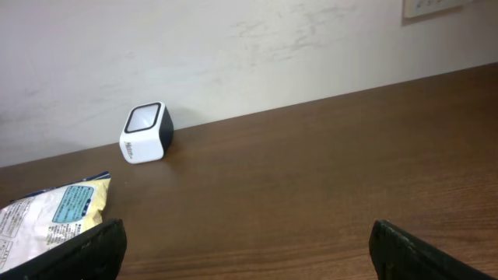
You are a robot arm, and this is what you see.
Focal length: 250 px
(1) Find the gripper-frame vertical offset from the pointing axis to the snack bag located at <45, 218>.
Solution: Down 158 millimeters.
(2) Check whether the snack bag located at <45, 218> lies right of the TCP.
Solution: No.
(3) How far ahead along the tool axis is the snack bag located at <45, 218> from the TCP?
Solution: 180 millimeters.
